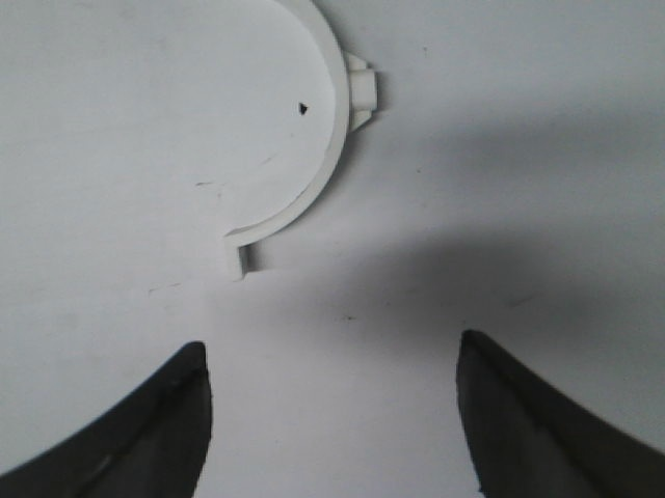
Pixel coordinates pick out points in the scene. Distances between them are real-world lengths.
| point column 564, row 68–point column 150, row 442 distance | 23.7 centimetres |
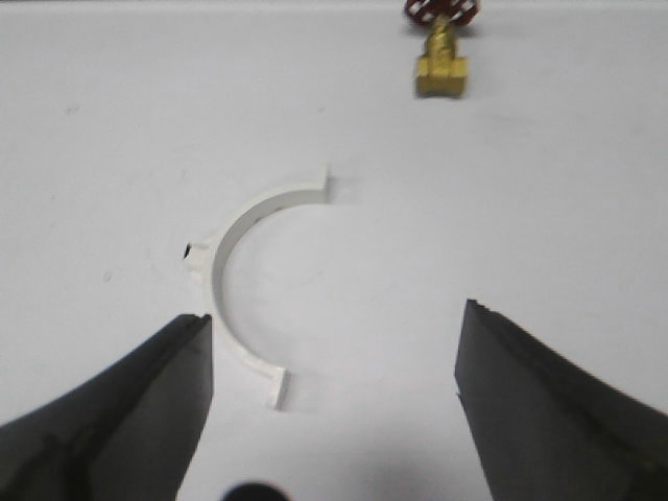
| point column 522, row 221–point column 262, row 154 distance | 17.6 centimetres |
